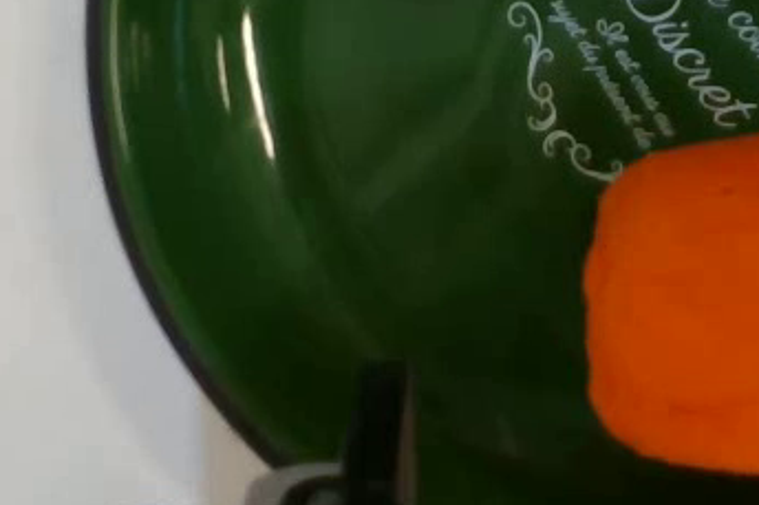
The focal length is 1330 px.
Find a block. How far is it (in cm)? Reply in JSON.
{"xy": [749, 301], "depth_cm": 20.9}
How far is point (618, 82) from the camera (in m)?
0.268
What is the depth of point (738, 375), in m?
0.209
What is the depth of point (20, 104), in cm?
29.5
